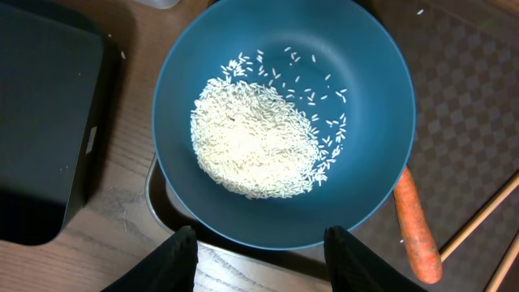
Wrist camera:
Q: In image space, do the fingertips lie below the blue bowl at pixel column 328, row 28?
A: yes
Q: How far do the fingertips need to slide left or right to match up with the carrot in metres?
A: right: 0.15 m
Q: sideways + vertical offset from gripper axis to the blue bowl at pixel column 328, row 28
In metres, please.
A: right: 0.06 m / up: 0.06 m
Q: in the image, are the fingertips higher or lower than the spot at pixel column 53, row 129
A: lower
